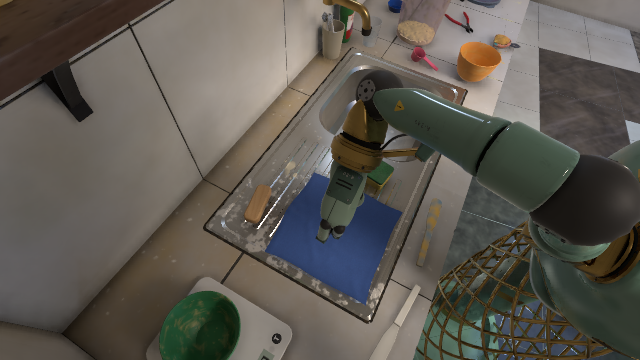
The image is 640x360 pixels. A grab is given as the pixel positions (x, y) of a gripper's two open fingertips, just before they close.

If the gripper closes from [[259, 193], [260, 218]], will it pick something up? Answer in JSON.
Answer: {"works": false, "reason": "too_narrow"}

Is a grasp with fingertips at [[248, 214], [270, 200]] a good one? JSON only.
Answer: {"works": false, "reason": "too_narrow"}

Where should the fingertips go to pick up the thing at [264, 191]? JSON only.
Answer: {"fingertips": [[246, 202], [273, 209]]}

